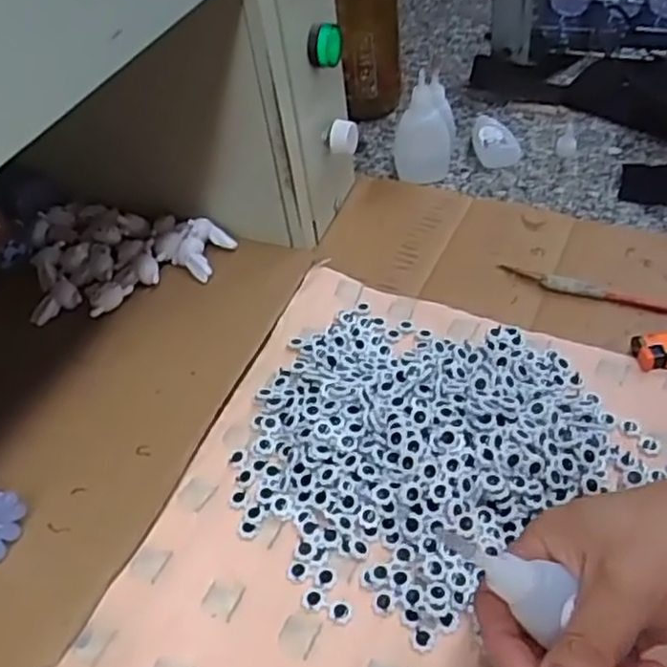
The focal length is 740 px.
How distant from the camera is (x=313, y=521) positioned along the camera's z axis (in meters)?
0.40

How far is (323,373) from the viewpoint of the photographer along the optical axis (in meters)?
0.46

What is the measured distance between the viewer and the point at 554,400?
0.42 m

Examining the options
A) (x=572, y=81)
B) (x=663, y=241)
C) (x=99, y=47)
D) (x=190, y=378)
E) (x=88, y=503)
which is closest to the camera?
(x=99, y=47)

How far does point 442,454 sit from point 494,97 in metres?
0.41

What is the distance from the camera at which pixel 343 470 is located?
0.40m

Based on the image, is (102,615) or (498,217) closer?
(102,615)

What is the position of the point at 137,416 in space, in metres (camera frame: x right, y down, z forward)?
(-0.118, 0.050, 0.445)

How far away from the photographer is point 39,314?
1.688 feet

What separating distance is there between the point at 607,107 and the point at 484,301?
253 mm

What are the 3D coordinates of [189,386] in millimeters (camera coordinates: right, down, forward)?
(-90, 33, 462)

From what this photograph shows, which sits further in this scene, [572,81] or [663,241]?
[572,81]

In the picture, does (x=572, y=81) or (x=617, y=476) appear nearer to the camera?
(x=617, y=476)

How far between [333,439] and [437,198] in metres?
0.26

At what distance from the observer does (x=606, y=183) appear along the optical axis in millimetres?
584

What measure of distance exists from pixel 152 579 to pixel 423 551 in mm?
140

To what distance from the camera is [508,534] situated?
1.242 ft

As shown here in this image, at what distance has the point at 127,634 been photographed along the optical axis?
14.40 inches

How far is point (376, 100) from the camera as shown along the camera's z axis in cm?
67.2

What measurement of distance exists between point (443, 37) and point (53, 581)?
658mm

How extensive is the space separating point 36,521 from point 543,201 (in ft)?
1.39

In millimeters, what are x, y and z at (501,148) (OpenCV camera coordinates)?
(138, -153, 607)

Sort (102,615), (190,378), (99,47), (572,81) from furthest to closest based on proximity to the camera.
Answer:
(572,81), (190,378), (102,615), (99,47)
